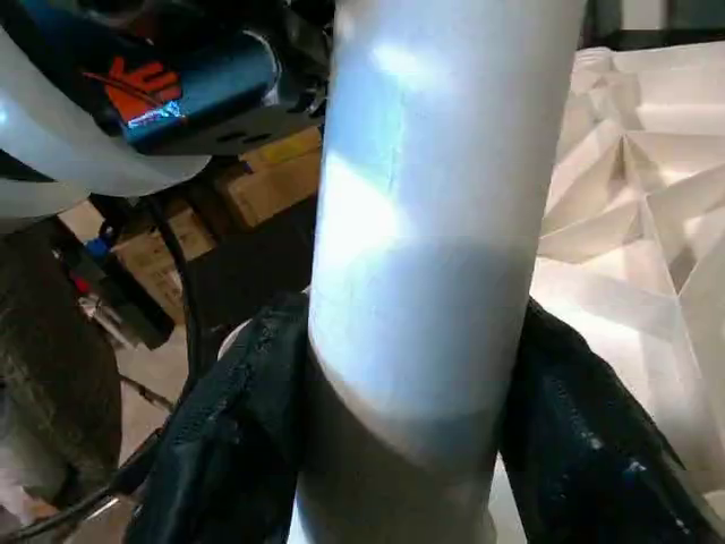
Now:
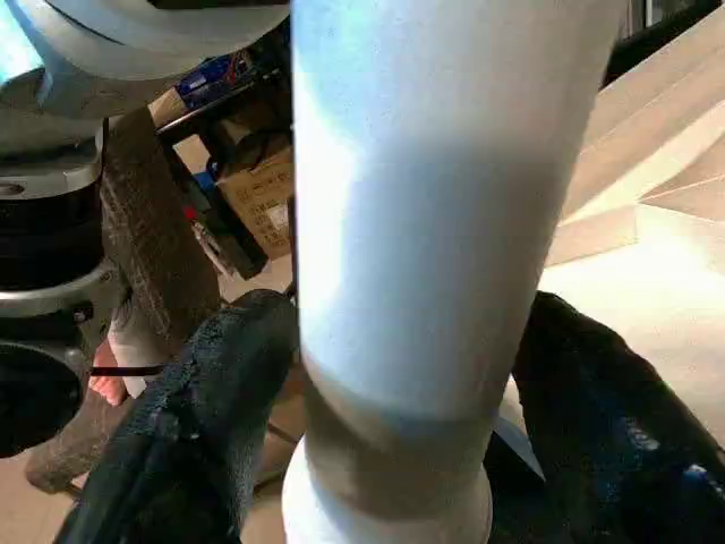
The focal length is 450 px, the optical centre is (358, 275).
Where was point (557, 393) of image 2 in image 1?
on the gripper
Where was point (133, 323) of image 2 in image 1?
[5, 420]
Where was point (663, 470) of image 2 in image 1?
on the gripper
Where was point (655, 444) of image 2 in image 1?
on the gripper
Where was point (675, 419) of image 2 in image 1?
on the gripper
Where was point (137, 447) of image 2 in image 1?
on the gripper
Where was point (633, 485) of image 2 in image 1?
on the gripper
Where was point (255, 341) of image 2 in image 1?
on the gripper
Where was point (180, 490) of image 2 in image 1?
on the gripper
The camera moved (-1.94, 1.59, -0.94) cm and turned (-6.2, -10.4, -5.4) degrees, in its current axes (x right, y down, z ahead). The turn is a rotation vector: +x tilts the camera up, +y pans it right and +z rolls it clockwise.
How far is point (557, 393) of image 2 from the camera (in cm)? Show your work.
In image 1: it moves with the camera, so can't triangulate
Depth ≈ 7.9 cm
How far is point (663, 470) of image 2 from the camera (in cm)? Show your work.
In image 1: it moves with the camera, so can't triangulate
Depth ≈ 5.9 cm
